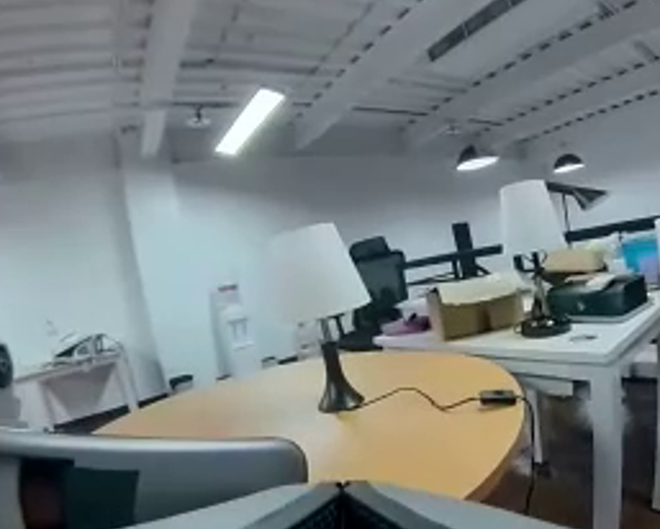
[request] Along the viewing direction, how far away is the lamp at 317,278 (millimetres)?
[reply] Maybe 682 millimetres.
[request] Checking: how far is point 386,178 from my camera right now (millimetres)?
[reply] The camera is 5497 millimetres from point 386,178.
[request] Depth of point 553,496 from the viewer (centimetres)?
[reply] It's about 123.6 centimetres away.
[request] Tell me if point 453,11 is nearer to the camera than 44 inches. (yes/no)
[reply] No.
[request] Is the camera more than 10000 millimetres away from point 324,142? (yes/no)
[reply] No.
